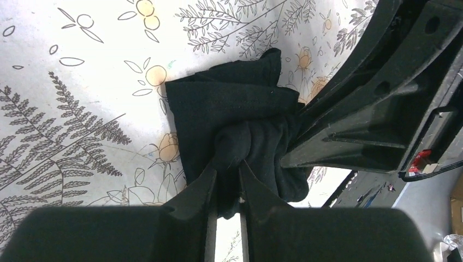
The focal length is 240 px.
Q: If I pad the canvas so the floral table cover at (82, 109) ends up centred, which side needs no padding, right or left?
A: right
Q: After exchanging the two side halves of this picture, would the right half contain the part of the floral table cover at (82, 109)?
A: yes
